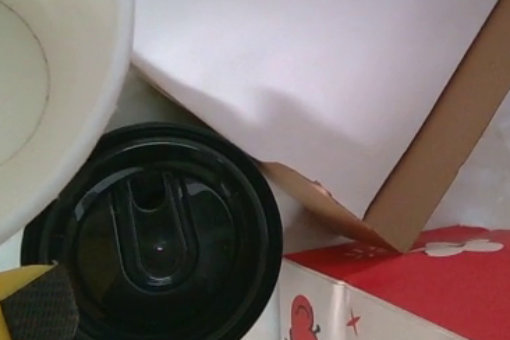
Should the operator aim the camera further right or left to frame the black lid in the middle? left
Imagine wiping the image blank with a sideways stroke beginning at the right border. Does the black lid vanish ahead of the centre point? no
